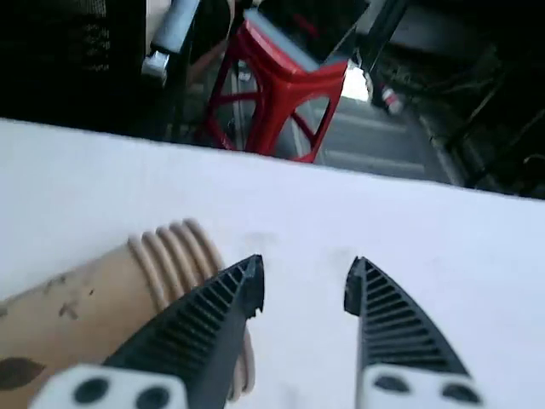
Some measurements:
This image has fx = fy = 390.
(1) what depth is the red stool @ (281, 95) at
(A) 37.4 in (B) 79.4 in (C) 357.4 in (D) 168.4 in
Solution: (A)
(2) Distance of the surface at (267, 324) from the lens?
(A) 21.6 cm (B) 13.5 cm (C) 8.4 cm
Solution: (A)
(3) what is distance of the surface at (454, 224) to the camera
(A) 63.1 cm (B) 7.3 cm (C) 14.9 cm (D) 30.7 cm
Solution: (D)
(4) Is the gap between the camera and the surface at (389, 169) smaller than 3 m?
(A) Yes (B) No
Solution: (A)
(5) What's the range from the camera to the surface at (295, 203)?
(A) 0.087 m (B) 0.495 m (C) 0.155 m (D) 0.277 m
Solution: (D)
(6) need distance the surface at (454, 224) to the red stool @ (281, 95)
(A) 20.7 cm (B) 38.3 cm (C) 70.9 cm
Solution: (C)
